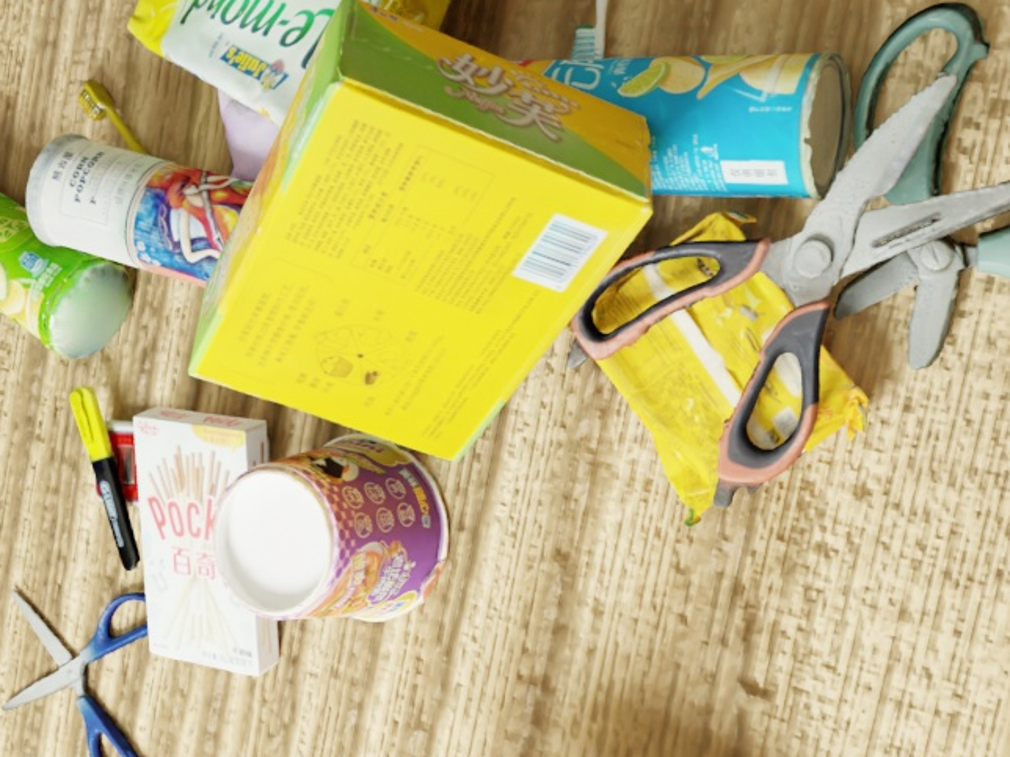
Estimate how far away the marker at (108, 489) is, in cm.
92.2
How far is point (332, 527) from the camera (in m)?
0.76
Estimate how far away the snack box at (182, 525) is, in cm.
87.6
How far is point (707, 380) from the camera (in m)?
0.69
